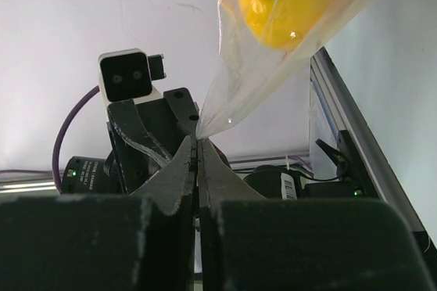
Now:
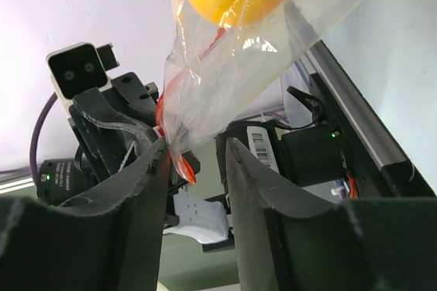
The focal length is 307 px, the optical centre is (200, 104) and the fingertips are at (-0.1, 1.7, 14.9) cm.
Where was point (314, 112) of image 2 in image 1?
[339, 167]
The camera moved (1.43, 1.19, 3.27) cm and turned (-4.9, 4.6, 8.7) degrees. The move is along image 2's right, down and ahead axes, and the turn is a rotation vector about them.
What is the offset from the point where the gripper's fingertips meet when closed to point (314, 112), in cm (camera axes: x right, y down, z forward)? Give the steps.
Same point in image 1: (339, 167)
Lens distortion: small
Corrected for the turn = (339, 167) rotated by (4.9, -4.6, -8.7) degrees = (315, 120)
Parallax in y = 120 - 112 = 8 px, too small to triangulate
Depth by eye: about 36.8 cm
Right of the camera = (x - centre x) * depth / focal length = (314 - 200) * 36.8 / 307 = 13.7 cm
Down from the camera = (y - centre y) * depth / focal length = (112 - 104) * 36.8 / 307 = 1.0 cm
Offset = (right, down, depth) - fingertips = (13.7, 1.0, 36.8) - (-0.1, 1.7, 14.9) = (13.8, -0.7, 21.9) cm
Between the fingers? no
